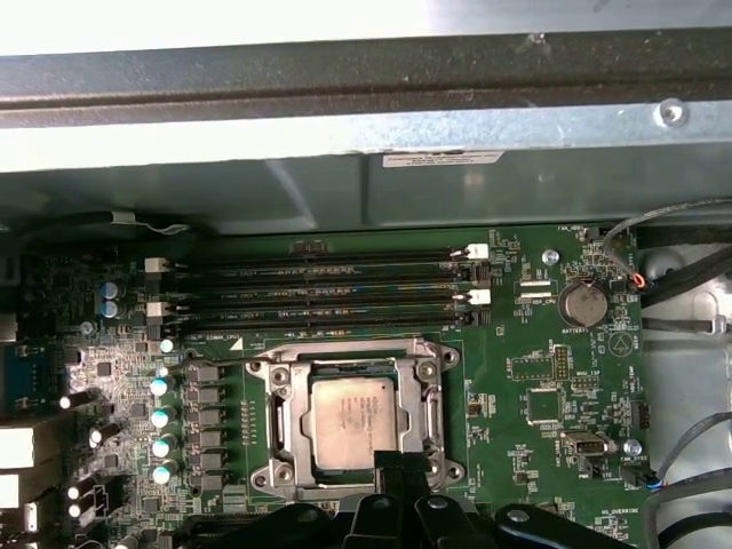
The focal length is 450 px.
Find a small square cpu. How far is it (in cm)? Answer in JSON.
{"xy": [356, 422], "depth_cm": 21.1}
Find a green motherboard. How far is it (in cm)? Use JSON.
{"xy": [539, 389], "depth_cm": 22.0}
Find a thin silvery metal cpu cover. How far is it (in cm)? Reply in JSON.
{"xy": [278, 427], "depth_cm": 21.5}
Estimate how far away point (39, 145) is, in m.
0.073
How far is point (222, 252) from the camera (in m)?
0.221
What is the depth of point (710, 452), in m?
0.230
